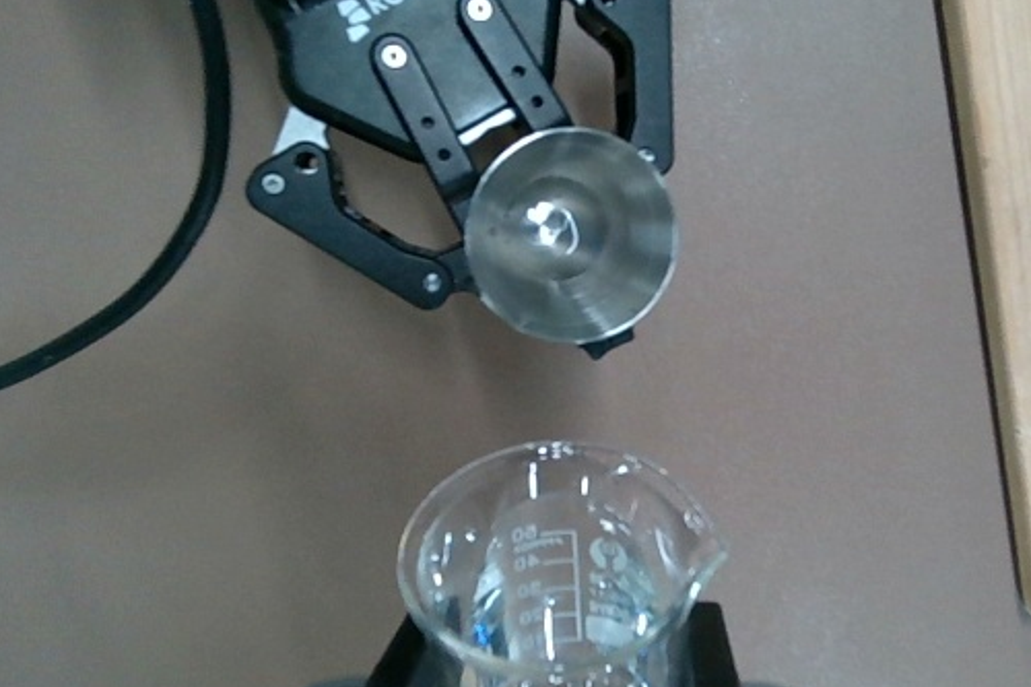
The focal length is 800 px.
width of the shiny metal cone cup seen at (572, 236), in m? A rough figure will do.
0.04
